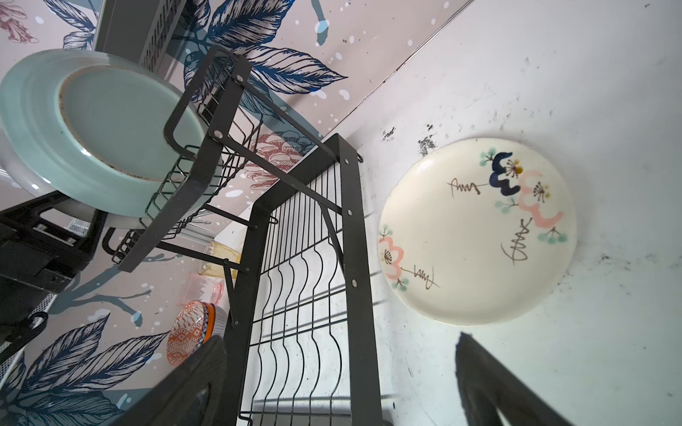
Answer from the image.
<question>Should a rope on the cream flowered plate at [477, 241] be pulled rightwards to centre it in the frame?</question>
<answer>no</answer>
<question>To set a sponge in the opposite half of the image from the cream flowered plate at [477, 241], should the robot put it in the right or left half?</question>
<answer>left</answer>
